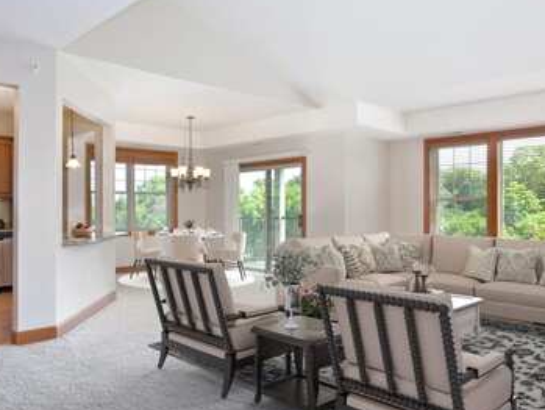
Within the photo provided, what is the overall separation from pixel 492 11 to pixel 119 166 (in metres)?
6.43

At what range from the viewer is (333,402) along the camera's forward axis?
303 centimetres

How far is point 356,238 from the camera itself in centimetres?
649

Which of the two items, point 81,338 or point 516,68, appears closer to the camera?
point 81,338

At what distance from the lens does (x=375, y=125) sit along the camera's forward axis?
7.48m

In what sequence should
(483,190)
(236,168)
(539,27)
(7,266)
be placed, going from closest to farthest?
(539,27), (7,266), (483,190), (236,168)

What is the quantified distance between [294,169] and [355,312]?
6528 millimetres

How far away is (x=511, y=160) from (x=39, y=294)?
6677 mm

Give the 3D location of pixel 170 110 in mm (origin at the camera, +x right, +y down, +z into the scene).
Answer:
(-1580, -1450, 7400)

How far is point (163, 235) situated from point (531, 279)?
503cm

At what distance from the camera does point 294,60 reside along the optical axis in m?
6.58

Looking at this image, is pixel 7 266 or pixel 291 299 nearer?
pixel 291 299

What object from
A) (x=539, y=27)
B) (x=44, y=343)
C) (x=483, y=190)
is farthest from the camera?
(x=483, y=190)

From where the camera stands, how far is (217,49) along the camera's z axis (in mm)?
6091

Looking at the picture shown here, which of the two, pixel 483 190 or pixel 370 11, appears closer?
pixel 370 11

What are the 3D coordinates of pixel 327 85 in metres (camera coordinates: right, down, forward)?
(0.73, -1.67, 7.02)

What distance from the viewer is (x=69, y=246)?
4682 millimetres

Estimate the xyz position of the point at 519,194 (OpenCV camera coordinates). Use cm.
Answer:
(350, -14, 758)

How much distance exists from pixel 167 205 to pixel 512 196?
235 inches

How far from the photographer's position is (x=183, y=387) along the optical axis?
3.32m

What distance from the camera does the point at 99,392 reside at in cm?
318

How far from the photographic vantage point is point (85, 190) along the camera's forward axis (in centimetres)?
629

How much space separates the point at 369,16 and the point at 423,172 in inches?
139
